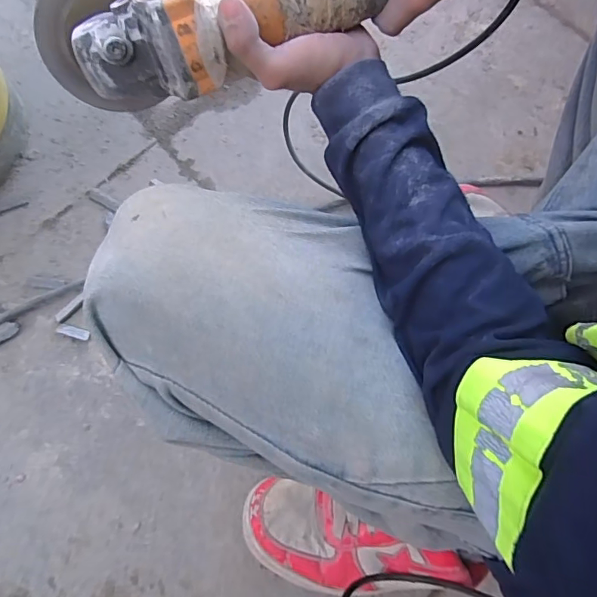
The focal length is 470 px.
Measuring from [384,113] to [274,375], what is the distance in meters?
0.171

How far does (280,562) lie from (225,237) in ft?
1.200

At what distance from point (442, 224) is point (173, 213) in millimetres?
155

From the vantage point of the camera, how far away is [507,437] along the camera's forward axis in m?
0.230

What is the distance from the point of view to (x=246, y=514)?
0.503 m

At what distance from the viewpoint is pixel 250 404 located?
25.8cm

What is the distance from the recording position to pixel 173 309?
0.787 ft

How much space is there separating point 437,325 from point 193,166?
1.463 ft

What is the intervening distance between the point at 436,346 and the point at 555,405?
6.3 centimetres

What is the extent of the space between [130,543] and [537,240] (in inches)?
19.21

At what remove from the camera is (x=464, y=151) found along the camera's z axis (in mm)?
637

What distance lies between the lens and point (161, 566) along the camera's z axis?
0.530 m

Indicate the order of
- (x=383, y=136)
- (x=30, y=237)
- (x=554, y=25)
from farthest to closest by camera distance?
(x=554, y=25), (x=30, y=237), (x=383, y=136)

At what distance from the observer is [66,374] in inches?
21.78

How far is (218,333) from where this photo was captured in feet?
0.804

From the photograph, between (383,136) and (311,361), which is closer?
(311,361)

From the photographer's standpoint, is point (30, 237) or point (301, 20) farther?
point (30, 237)

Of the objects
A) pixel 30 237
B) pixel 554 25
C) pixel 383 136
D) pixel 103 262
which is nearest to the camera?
pixel 103 262

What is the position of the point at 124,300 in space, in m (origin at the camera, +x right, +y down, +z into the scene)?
(-0.089, -0.001, 0.242)

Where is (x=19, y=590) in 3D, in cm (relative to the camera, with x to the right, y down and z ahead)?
(-28.2, 28.5, 51.8)

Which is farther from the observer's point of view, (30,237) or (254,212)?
(30,237)

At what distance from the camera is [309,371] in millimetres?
254

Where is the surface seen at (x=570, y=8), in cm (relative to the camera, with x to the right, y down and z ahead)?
(42.8, -46.0, 69.3)
